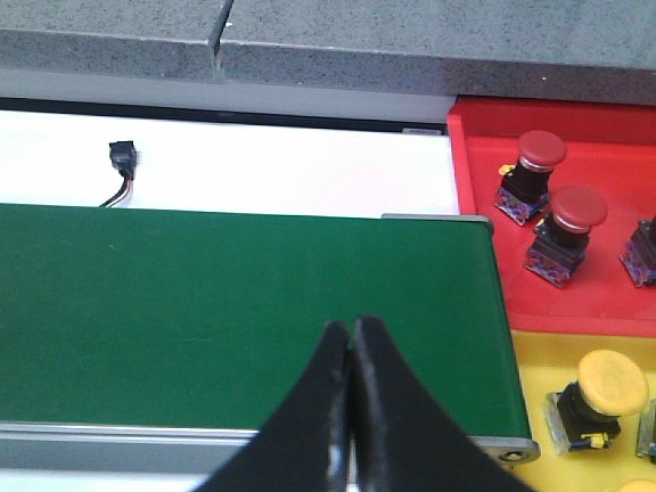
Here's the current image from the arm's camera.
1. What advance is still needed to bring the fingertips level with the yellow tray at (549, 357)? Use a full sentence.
The remaining forward travel before the fingers are even with the yellow tray at (549, 357) is 232 mm.
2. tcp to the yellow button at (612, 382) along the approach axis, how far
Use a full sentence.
Measured along the approach axis, the fingertips are short of the yellow button at (612, 382) by 157 mm.
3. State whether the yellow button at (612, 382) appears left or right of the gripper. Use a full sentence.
Relative to the gripper, the yellow button at (612, 382) is on the right.
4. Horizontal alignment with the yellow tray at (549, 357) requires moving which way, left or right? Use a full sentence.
To grasp the yellow tray at (549, 357), the jaws have to slide right.
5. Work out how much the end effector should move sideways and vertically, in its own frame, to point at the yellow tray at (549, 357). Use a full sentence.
To line the gripper up with the yellow tray at (549, 357) in its own frame, it should move 133 mm right and 160 mm down.
